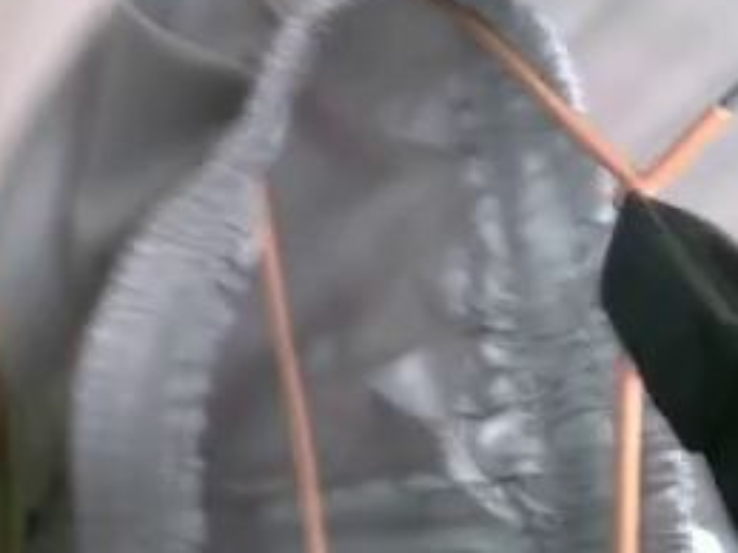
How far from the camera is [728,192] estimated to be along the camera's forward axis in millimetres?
1036

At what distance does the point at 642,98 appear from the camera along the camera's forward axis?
933mm

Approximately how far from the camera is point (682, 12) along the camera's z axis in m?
0.853

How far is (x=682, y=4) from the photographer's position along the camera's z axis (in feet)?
2.770
